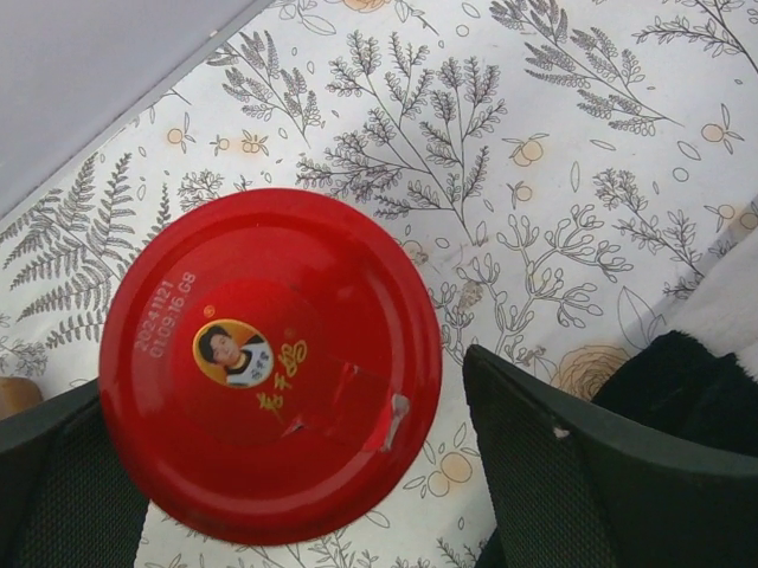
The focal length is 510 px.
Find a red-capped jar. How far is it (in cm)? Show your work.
Position in the image: (272, 348)
Opposite edges: (215, 202), (325, 533)
Apparent size = sqrt((325 - 215)^2 + (533 - 202)^2) = 349 px
Actual size ≈ 6.3 cm
Distance from the camera = focal length * actual size / apparent size = 510 * 6.3 / 349 = 9.2 cm
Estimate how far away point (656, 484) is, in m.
0.063
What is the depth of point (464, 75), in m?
0.236
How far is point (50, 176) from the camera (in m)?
0.276
